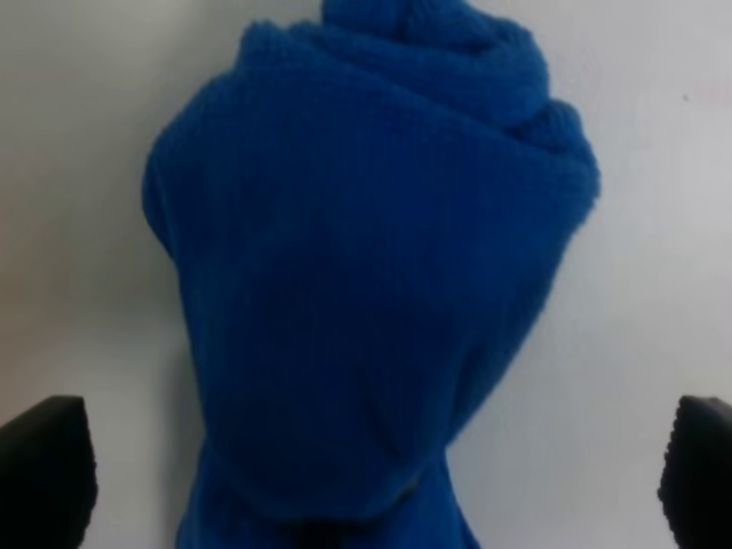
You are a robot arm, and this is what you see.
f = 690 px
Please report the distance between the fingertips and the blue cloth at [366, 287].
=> ~1.4 inches.
